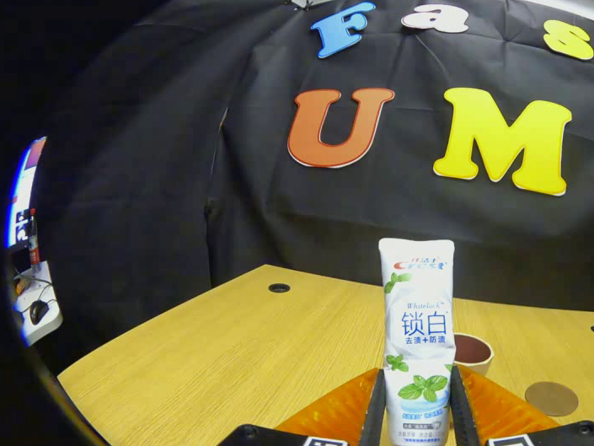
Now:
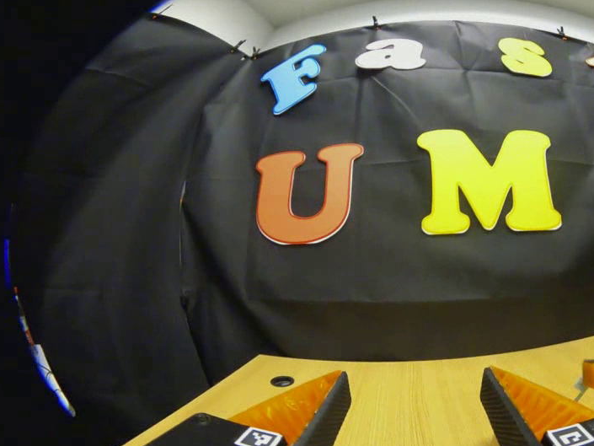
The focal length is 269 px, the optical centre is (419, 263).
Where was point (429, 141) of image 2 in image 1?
[455, 95]
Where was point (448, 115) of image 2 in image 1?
[479, 77]
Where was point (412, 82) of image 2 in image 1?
[451, 44]
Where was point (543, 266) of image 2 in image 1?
[537, 226]
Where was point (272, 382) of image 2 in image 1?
[270, 288]
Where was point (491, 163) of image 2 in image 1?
[509, 124]
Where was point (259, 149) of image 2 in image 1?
[300, 85]
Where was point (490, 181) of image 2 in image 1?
[505, 139]
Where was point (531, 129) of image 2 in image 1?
[555, 102]
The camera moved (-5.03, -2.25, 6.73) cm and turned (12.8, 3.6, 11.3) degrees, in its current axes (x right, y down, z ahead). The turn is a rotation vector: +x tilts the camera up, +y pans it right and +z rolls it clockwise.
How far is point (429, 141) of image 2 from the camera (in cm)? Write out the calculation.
Match in image 1: (455, 95)
Lens distortion: too large to triangulate
Depth ≈ 60.4 cm
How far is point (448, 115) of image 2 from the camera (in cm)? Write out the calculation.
Match in image 1: (479, 77)
Lens distortion: too large to triangulate
Depth ≈ 60.8 cm
